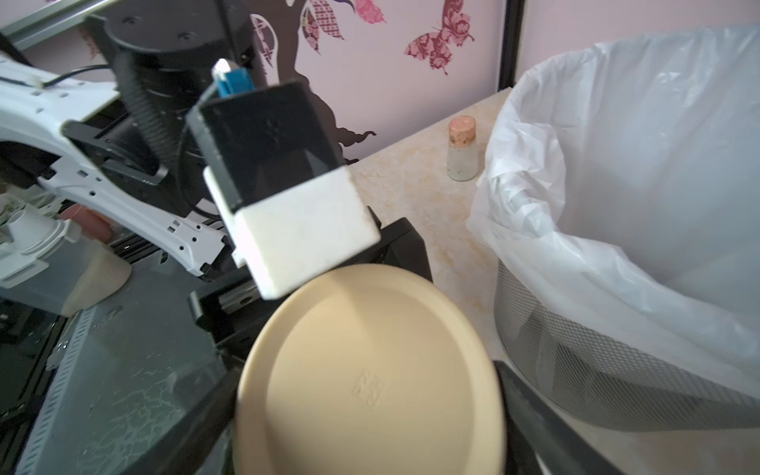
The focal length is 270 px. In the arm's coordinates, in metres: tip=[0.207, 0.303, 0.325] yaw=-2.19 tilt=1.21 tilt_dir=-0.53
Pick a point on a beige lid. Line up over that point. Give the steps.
Beige lid: at (369, 390)
Going straight down, the gripper lands at: (372, 380)
Offset right in the image: about 0.004 m
Offset up in the image: about -0.008 m
Image right, in the arm's axes = (cos(yaw), sin(yaw)) = (cos(-2.19), sin(-2.19)) = (-0.580, -0.814)
Image up, in the arm's axes = (-sin(yaw), cos(yaw)) = (0.814, -0.580)
Move = offset right * image right + offset up * image up = 0.004 * (-0.580, -0.814) + (-0.008) * (0.814, -0.580) = (-0.009, 0.001) m
Target = tip + move = (0.207, 0.303) + (-0.009, 0.001) = (0.198, 0.304) m
Distance to move = sqrt((-0.009)^2 + 0.001^2) = 0.009 m
Already lined up (within 0.02 m)? 0.009 < 0.02, so yes
